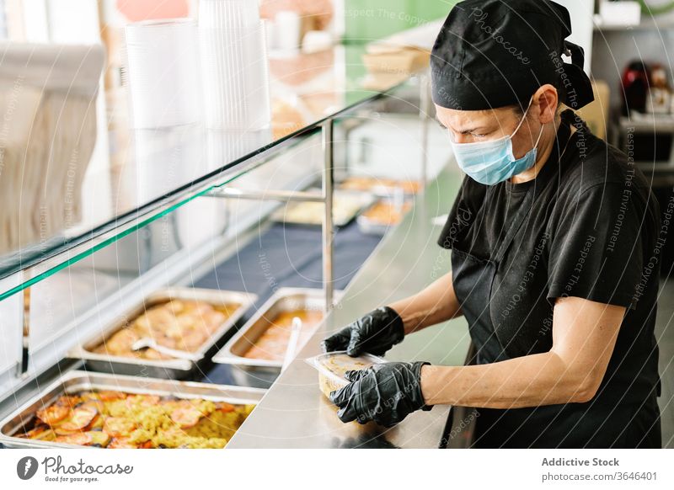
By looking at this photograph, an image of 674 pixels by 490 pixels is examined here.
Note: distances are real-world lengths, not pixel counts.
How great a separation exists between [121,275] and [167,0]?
2.24 feet

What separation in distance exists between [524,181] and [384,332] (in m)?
0.32

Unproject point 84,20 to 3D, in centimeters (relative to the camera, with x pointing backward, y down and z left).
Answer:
(-173, -59, 66)

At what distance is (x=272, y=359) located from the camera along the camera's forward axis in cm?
136

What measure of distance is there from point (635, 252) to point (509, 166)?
0.20m

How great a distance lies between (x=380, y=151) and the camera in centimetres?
285

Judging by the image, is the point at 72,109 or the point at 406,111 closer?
the point at 72,109

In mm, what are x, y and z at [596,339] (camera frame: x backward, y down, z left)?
(-813, 117, -319)

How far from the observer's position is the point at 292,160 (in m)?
2.37

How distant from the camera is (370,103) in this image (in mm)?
1470

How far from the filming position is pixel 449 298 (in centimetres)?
113

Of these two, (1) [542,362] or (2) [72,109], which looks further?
(2) [72,109]

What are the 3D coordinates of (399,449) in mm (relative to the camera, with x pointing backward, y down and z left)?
(-874, 270, -83)

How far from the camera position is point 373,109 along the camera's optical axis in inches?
102

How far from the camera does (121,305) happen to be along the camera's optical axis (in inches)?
60.9

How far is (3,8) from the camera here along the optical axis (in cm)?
154

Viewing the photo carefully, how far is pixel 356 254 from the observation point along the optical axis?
6.44 ft

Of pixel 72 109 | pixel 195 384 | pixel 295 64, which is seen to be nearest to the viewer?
pixel 72 109

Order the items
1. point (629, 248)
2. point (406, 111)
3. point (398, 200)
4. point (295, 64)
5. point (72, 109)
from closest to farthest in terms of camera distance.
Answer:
point (629, 248), point (72, 109), point (295, 64), point (398, 200), point (406, 111)

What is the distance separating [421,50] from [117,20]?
83 cm

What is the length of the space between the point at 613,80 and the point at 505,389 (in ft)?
9.78

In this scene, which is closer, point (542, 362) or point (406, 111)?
point (542, 362)

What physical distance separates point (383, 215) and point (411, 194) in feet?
0.89
